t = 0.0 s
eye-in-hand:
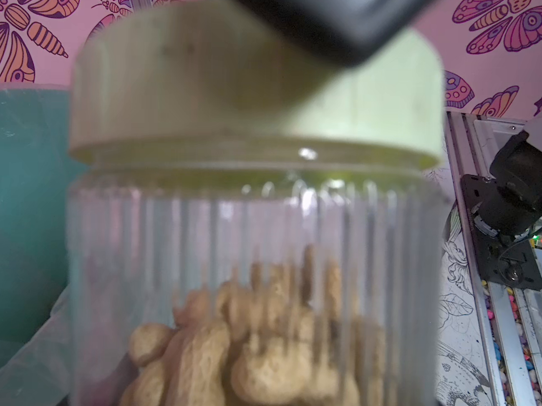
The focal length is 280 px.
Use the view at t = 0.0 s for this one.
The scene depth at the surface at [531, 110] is 68 cm.
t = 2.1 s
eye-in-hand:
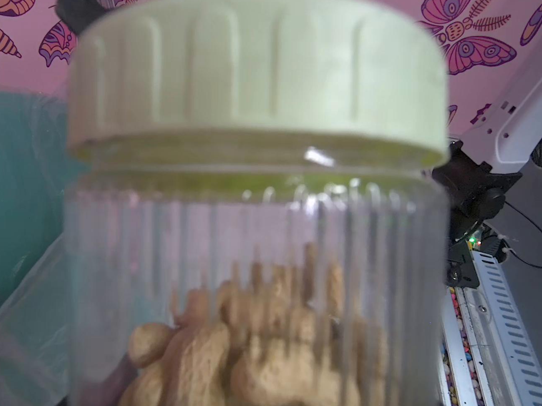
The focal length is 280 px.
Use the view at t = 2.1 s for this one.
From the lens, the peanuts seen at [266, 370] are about 4 cm away.
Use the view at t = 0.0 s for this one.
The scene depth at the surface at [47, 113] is 24 cm.
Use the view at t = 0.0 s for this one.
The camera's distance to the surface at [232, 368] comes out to 5 cm.
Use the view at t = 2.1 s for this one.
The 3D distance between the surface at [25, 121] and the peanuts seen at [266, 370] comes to 28 cm.
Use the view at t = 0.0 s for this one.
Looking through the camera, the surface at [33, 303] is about 28 cm away.
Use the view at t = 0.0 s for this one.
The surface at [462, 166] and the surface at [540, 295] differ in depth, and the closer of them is the surface at [540, 295].
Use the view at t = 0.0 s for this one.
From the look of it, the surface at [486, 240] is 45 cm from the camera.
